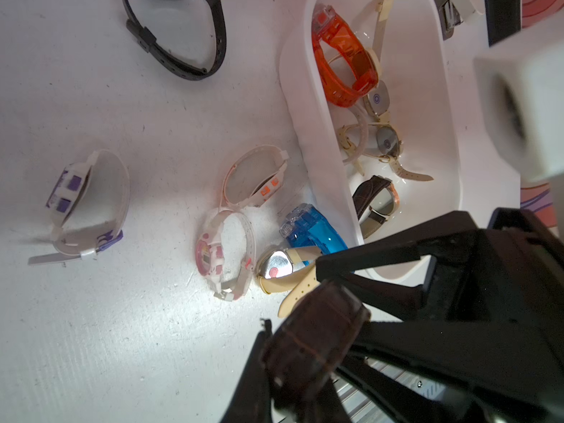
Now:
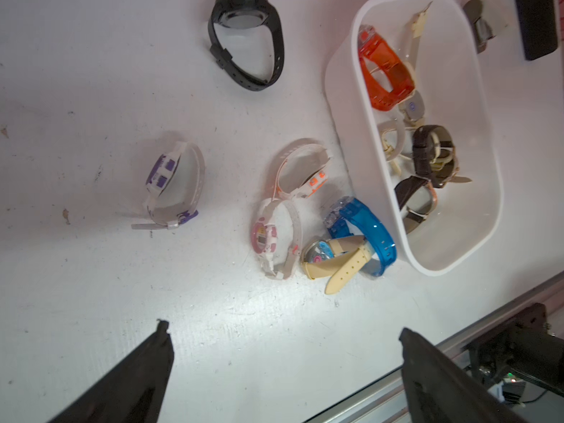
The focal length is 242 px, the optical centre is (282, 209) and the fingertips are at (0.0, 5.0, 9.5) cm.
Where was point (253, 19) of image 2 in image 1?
out of view
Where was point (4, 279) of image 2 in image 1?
out of view
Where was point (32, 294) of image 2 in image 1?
out of view
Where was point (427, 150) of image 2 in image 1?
[390, 147]
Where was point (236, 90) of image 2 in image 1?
[168, 80]
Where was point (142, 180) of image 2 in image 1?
[43, 198]
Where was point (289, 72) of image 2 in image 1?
[237, 57]
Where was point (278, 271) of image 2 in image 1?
[227, 292]
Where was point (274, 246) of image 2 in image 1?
[219, 268]
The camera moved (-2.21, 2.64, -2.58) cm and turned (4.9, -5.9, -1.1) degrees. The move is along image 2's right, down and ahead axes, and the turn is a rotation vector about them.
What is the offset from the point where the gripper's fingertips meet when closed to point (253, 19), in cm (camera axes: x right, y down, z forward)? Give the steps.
Same point in image 1: out of view, so can't triangulate
Estimated depth ≈ 20.9 cm
Right of the camera ≈ -2.5 cm
Down from the camera ≈ -15.5 cm
From the fingertips = (right, down, depth) - fingertips = (-2.5, -15.5, 20.9) - (0.0, 5.0, 9.5) = (-2.5, -20.5, 11.4) cm
Between the fingers? no
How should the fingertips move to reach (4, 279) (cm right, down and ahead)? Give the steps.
Same point in image 1: out of view, so can't triangulate
Estimated depth ≈ 16.5 cm
Right of the camera ≈ -19.0 cm
Down from the camera ≈ 4.5 cm
From the fingertips = (right, down, depth) - fingertips = (-19.0, 4.5, 16.5) - (0.0, 5.0, 9.5) = (-19.0, -0.5, 7.0) cm
Between the fingers? no
